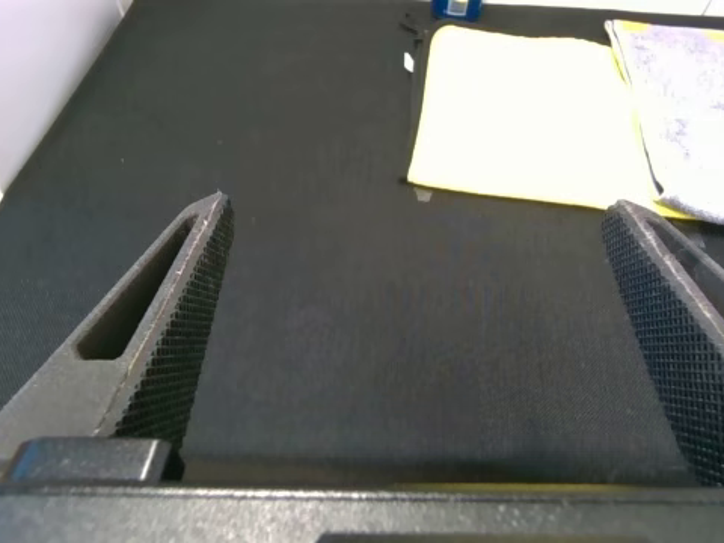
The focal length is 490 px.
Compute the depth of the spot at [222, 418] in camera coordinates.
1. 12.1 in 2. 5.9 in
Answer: 1.
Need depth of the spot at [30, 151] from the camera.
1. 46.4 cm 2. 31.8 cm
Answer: 1.
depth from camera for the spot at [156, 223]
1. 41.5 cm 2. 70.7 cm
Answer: 1.
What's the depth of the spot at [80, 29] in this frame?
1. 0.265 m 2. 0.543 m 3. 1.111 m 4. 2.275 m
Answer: 2.
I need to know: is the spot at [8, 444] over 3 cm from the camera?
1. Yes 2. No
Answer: 1.
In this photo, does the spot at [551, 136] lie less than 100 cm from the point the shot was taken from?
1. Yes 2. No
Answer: 1.
